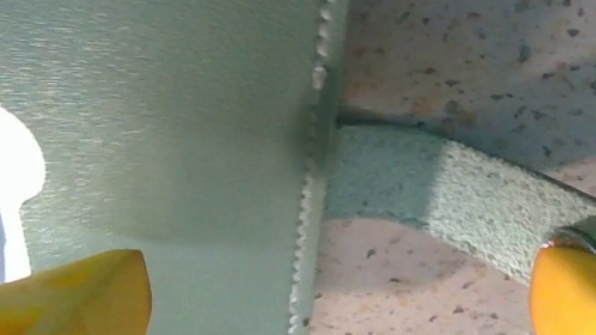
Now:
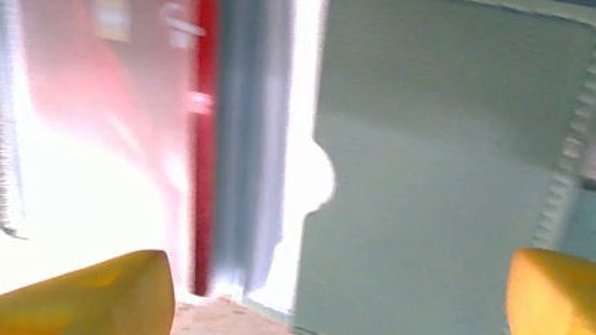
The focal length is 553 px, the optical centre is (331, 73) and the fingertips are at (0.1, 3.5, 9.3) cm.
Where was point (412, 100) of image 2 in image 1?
[114, 38]
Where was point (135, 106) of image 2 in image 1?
out of view
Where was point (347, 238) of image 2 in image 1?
[81, 226]
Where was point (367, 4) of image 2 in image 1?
out of view
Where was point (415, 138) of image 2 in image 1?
[130, 89]
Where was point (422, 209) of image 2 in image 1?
[159, 178]
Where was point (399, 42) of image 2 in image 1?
out of view
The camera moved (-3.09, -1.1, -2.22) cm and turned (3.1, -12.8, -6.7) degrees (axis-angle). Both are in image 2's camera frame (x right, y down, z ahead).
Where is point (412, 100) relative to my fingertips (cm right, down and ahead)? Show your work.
Match in image 1: (114, 38)
Lens distortion: small
Without the rotation = (114, 38) rotated by (-3.1, 12.8, 6.7) degrees = (251, 53)
Disparity in x = 251 − 412 = -161 px
Pixels from centre = 251 − 331 = -80 px
Depth = (focal length × move right − pixels from centre × move ahead) ÷ disparity = (553 × (-3.09) − (-80) × (-2.22)) ÷ (-161) = (-1708.77 − 177.6) ÷ (-161) = -1886.37 ÷ (-161) = 11.7 cm
Right of the camera = (x − centre x) × depth ÷ focal length = (412 − 331) × 11.7 ÷ 553 = 1.7 cm
Down from the camera = (y − centre y) × depth ÷ focal length = (100 − 73) × 11.7 ÷ 553 = 0.6 cm
Offset = (right, down, depth) − fingertips = (1.7, 0.6, 11.7) − (0.1, 3.5, 9.3) = (1.6, -2.9, 2.4) cm
Would closing now pinch that exact spot? no
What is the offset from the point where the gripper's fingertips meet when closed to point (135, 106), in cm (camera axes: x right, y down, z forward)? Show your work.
Match in image 1: out of view, so can't triangulate
Depth by eye ≈ 13.6 cm
Right of the camera = (x − centre x) × depth ÷ focal length = (135 − 331) × 13.6 ÷ 553 = -4.8 cm
Down from the camera = (y − centre y) × depth ÷ focal length = (106 − 73) × 13.6 ÷ 553 = 0.8 cm
Offset = (right, down, depth) − fingertips = (-4.8, 0.8, 13.6) − (0.1, 3.5, 9.3) = (-4.9, -2.7, 4.3) cm
Would closing now pinch that exact spot? no
